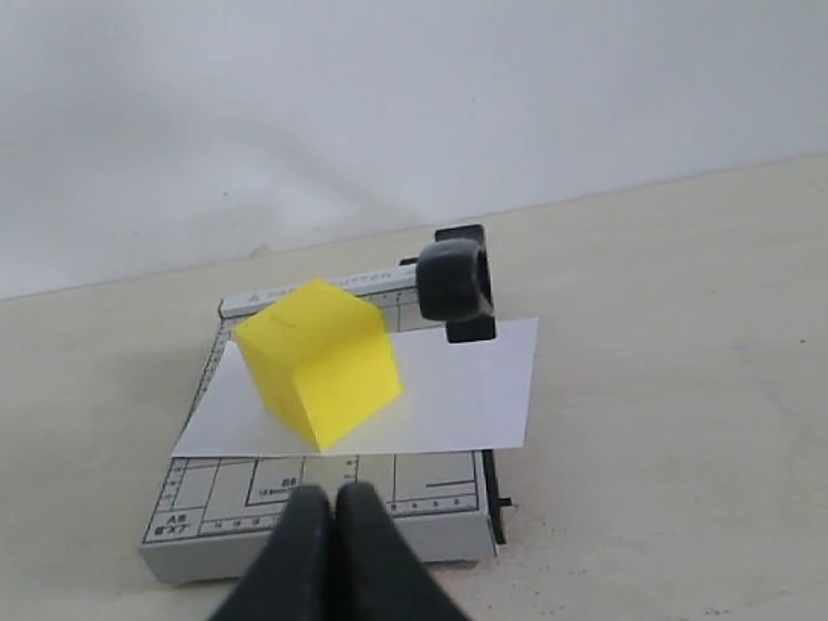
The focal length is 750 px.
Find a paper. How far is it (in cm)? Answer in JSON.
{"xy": [465, 397], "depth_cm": 41.8}
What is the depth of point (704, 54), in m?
0.566
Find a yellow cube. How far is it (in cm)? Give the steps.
Pixel: (315, 348)
Edges: (287, 296), (360, 422)
Size in pixels = √((360 − 287)² + (422 − 296)²) = 146 px
Physical size ≈ 8.2 cm
Depth = focal length × physical size ÷ size in pixels = 750 × 8.2 ÷ 146 = 42.1 cm
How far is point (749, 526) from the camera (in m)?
0.353
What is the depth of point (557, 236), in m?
0.608
